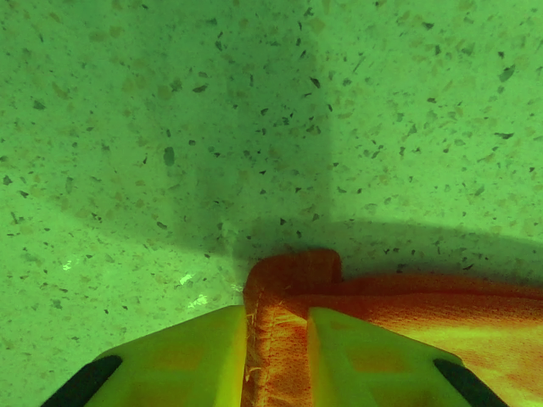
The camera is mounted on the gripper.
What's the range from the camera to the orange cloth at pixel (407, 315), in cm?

About 9.6 centimetres

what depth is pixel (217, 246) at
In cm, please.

About 10.6 centimetres

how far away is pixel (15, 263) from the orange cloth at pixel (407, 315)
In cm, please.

About 12.7 centimetres

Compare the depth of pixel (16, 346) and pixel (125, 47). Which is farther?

Pixel (16, 346)

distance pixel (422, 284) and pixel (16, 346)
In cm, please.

About 14.5 centimetres

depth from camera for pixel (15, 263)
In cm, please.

About 10.9 centimetres

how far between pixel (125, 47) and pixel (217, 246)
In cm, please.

About 6.2 centimetres

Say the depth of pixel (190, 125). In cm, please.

About 9.3 centimetres

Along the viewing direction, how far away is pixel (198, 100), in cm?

About 9.1 centimetres

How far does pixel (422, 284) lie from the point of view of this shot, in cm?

About 10.2 centimetres

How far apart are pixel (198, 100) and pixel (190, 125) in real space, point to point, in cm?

About 0.7 centimetres

